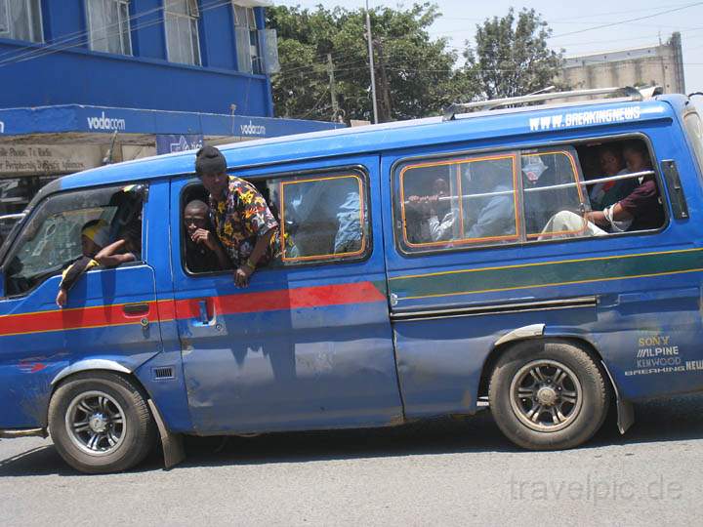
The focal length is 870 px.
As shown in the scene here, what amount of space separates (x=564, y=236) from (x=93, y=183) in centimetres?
346

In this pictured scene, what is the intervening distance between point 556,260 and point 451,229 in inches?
28.5

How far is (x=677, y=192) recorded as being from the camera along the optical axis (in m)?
5.64

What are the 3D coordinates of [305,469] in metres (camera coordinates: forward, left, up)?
(6.16, 0.33, -1.46)

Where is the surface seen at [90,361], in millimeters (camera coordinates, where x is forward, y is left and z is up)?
(6383, 1911, -718)

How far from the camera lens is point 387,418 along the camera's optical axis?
241 inches

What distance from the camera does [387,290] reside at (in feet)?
19.6

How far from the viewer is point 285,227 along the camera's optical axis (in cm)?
617

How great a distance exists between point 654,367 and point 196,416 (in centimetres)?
320

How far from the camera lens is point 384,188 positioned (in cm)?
602

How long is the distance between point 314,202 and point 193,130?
1267 cm

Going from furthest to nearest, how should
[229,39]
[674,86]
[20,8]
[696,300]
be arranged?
[674,86] > [229,39] > [20,8] > [696,300]

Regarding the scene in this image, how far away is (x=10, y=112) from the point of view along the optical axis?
1509 cm

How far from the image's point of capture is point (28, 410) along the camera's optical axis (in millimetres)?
6539

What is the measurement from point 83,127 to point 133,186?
9.69 metres

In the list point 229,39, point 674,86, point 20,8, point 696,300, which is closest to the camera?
point 696,300

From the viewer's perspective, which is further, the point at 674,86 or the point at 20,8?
the point at 674,86

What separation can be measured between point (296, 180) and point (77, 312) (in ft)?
6.22

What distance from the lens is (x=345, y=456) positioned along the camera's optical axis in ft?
21.2

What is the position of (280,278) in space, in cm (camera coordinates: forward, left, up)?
(611, 50, -11)

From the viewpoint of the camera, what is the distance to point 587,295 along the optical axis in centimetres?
576

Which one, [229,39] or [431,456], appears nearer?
[431,456]
